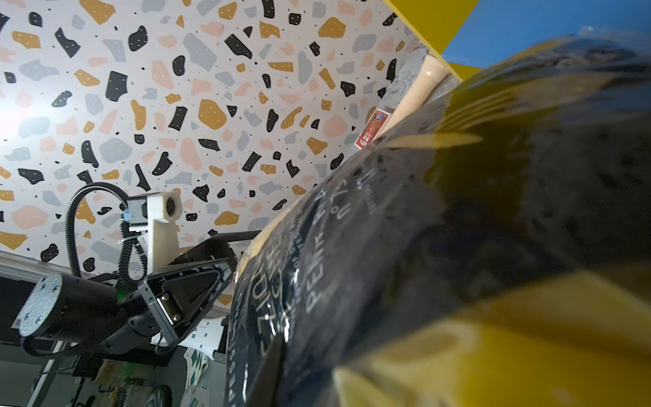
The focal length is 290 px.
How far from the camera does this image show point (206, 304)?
0.915 ft

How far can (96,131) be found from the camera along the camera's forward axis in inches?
22.60

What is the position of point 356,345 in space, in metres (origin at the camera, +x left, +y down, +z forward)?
(-0.007, 0.030, 0.068)

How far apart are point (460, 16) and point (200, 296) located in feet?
1.254

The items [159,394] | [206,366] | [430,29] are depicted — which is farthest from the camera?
[159,394]

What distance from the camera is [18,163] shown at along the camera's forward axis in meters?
0.555

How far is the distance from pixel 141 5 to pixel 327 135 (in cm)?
45.5

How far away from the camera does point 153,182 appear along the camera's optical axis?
65.3cm

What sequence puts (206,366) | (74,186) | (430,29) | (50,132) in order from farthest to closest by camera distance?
(206,366) → (74,186) → (50,132) → (430,29)

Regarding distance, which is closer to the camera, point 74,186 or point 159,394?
point 74,186

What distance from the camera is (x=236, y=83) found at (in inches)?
24.15

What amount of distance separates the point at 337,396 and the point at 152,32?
2.219ft

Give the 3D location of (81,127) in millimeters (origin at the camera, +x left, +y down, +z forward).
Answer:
(506, -147, 563)

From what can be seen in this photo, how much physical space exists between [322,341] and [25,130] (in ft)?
2.535

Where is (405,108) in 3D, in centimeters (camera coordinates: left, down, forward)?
(-14.4, -16.2, 52.1)

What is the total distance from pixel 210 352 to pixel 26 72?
0.588 meters

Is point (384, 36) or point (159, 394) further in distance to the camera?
point (159, 394)

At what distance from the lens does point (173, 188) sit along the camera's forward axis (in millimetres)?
672

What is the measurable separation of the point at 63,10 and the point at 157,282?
1.795ft

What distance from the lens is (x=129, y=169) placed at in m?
0.625

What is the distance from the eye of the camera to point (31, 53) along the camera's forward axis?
19.28 inches

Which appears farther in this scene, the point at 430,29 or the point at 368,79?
the point at 368,79

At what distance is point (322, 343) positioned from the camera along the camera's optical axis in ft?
0.245
